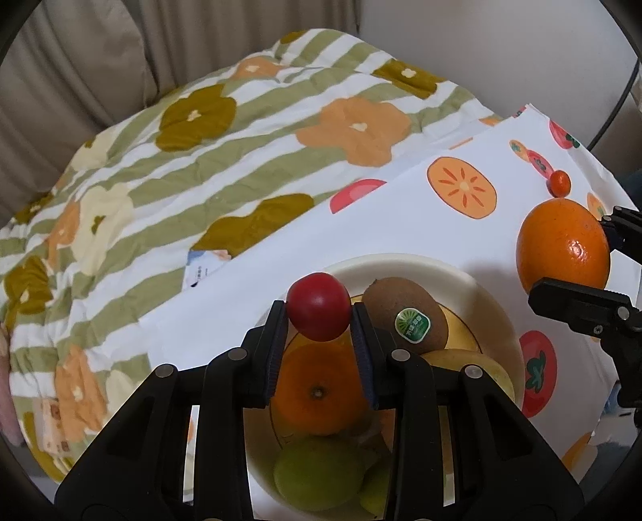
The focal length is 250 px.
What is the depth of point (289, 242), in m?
0.215
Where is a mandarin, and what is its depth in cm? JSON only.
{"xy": [319, 396], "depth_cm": 10.8}
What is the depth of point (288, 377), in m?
0.117
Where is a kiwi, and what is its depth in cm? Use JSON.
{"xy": [393, 301], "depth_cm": 14.0}
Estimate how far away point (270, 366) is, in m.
0.076
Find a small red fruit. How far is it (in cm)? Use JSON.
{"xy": [317, 303], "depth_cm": 10.7}
